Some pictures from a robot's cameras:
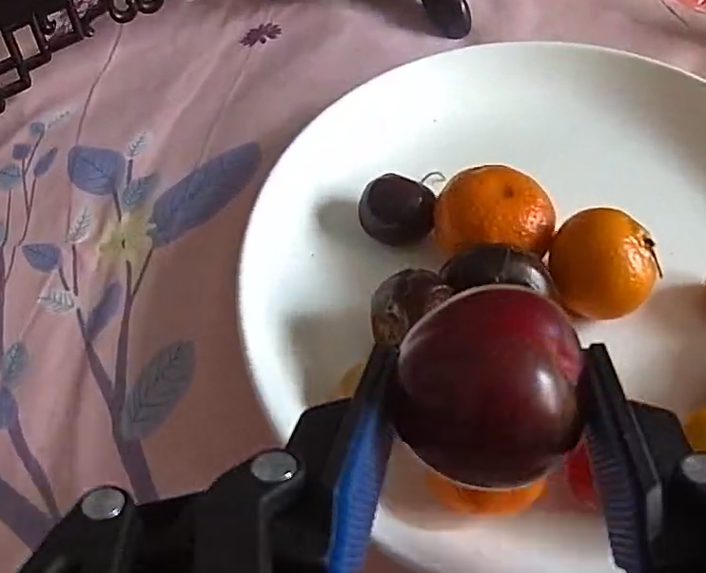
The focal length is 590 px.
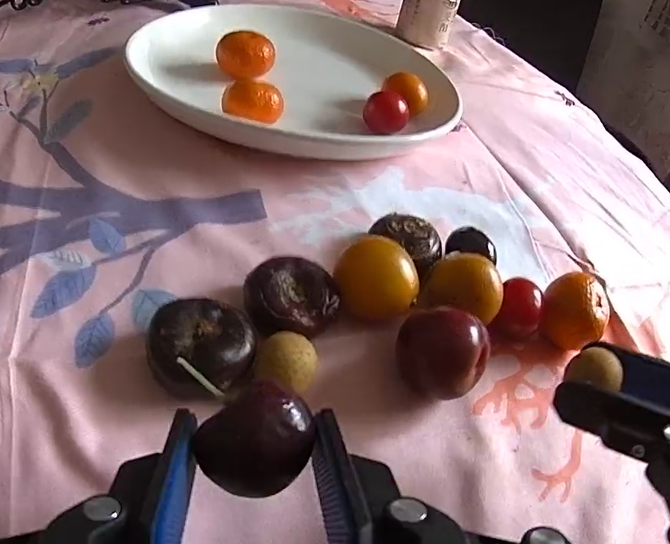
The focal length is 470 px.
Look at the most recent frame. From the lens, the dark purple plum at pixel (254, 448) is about 103 mm away.
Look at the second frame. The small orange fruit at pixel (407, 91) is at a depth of 327 mm.
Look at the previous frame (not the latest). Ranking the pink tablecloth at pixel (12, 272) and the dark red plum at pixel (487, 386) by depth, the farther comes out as the pink tablecloth.
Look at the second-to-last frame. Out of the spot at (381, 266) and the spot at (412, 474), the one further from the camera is the spot at (381, 266).
